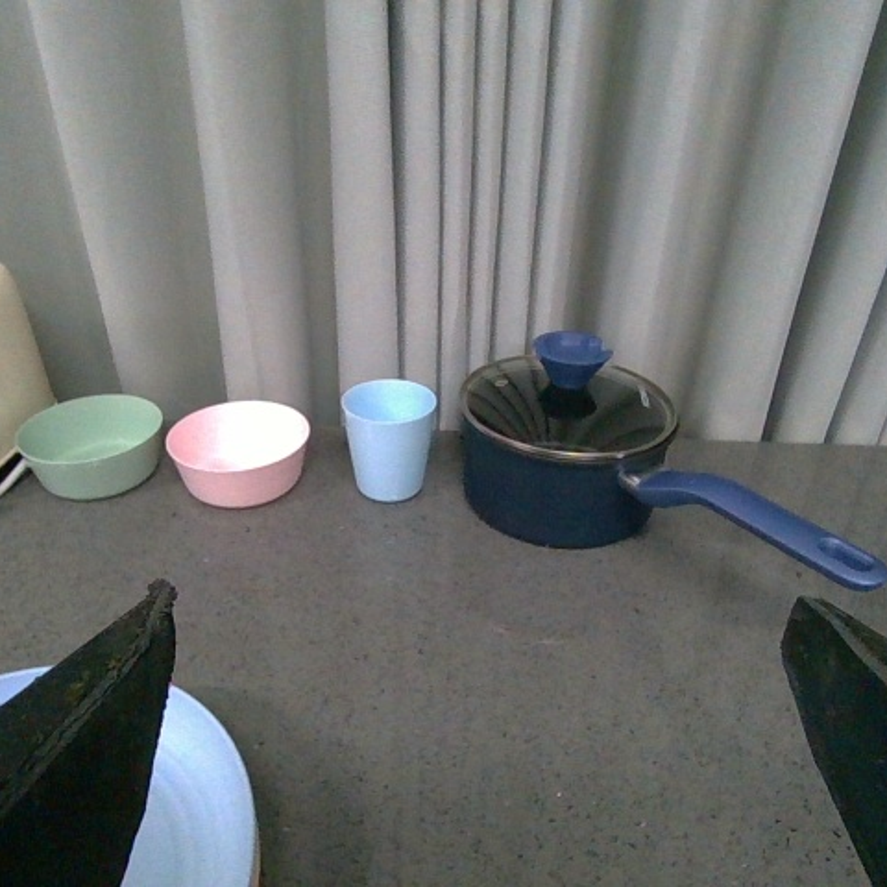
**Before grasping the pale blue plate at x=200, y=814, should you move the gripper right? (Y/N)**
N

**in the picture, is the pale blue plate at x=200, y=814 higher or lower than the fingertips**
lower

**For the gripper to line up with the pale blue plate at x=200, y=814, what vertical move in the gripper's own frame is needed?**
down 9.6 inches

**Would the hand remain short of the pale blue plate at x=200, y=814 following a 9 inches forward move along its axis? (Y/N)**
N

